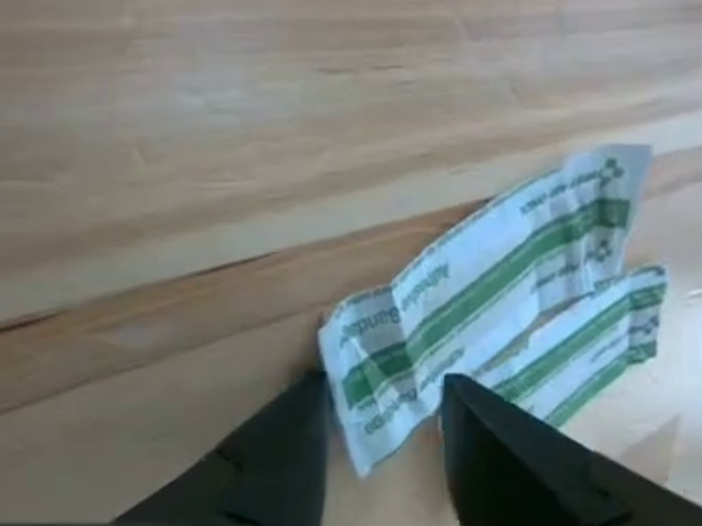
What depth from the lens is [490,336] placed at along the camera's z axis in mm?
128

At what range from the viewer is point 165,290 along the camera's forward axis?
83mm

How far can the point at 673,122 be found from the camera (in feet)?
0.454

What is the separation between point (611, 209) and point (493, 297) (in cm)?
3.6

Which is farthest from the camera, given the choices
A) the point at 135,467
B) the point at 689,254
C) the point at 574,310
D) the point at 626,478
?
the point at 689,254

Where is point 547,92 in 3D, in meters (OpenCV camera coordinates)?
(0.036, -0.031, 0.114)

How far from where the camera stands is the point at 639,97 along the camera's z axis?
0.422 feet

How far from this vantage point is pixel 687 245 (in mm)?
163

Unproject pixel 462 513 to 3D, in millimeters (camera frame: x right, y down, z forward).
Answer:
(16, 36, 86)

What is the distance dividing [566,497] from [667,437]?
15.6 centimetres

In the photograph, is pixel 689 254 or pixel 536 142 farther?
pixel 689 254

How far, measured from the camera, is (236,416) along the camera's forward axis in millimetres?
96

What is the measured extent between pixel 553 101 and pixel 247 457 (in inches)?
3.38

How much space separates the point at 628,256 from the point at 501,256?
0.150 ft

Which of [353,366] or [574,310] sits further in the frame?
[574,310]

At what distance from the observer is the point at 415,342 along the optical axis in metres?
0.115

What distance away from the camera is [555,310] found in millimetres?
140

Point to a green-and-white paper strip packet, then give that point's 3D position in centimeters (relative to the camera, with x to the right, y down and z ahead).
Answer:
(484, 295), at (2.7, 0.7, 12.3)
